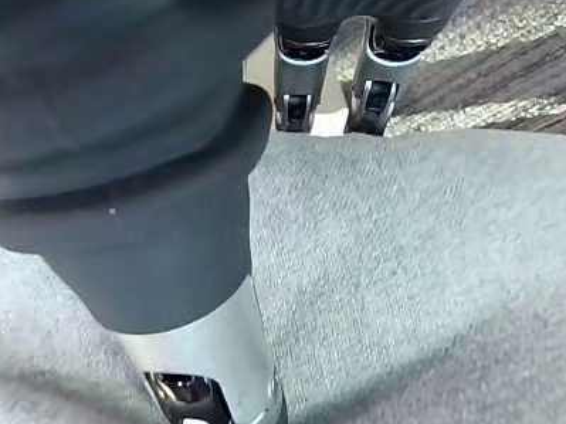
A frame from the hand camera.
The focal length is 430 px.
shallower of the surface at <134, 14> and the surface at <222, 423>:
The surface at <134, 14>
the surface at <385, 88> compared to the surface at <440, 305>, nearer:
The surface at <440, 305>
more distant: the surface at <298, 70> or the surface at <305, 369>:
The surface at <298, 70>
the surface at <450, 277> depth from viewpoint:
98 mm
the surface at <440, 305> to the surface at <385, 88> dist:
59 mm
